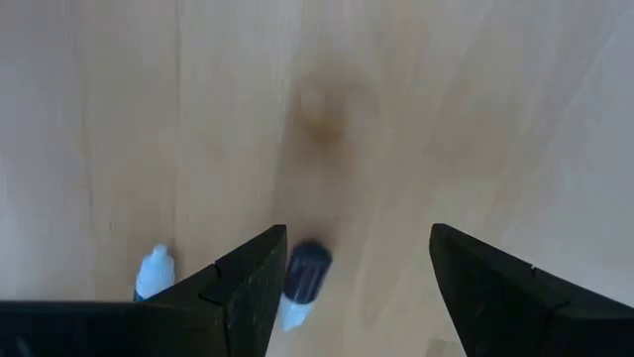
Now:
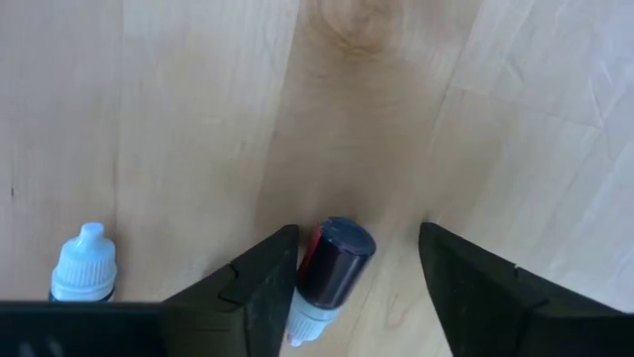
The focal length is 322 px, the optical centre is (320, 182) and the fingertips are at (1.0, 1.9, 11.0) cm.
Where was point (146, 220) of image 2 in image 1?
[193, 241]
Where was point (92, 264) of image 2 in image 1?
[160, 272]
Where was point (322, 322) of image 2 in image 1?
[301, 313]
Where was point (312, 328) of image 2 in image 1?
[296, 317]
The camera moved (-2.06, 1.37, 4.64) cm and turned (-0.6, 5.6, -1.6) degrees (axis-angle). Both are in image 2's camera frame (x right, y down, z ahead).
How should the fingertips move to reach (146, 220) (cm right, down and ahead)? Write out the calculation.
Match in image 1: (193, 241)
Lens distortion: small
Without the rotation = (193, 241) rotated by (0.6, -5.6, 1.6) degrees = (154, 236)
Parallax in y = 236 - 220 = 16 px
Pixels from centre = 236 - 182 = 54 px
Depth = (focal length · move down - pixels from centre · move ahead) / parallax = (322 · 1.37 - 54 · 4.64) / 16 = (441.14 - 250.56) / 16 = 190.58 / 16 = 11.9 cm
Right of the camera = (x - centre x) · depth / focal length = (146 - 320) · 11.9 / 322 = -6.4 cm
Down from the camera = (y - centre y) · depth / focal length = (220 - 182) · 11.9 / 322 = 1.4 cm
From the fingertips = (right, down, depth) - fingertips = (-6.4, 1.4, 11.9) - (1.0, 1.9, 11.0) = (-7.4, -0.5, 0.9) cm
Between the fingers? no
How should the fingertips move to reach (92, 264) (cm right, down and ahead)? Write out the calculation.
Match in image 1: (160, 272)
Lens distortion: small
Without the rotation = (160, 272) rotated by (0.6, -5.6, 1.6) degrees = (117, 268)
Parallax in x = 117 - 92 = 25 px
Pixels from centre = 117 - 320 = -203 px
Depth = (focal length · move right - pixels from centre · move ahead) / parallax = (322 · (-2.06) - (-203) · 4.64) / 25 = (-663.32 - (-941.92)) / 25 = 278.6 / 25 = 11.1 cm
Right of the camera = (x - centre x) · depth / focal length = (92 - 320) · 11.1 / 322 = -7.9 cm
Down from the camera = (y - centre y) · depth / focal length = (264 - 182) · 11.1 / 322 = 2.8 cm
From the fingertips = (right, down, depth) - fingertips = (-7.9, 2.8, 11.1) - (1.0, 1.9, 11.0) = (-8.9, 0.9, 0.1) cm
Between the fingers? no
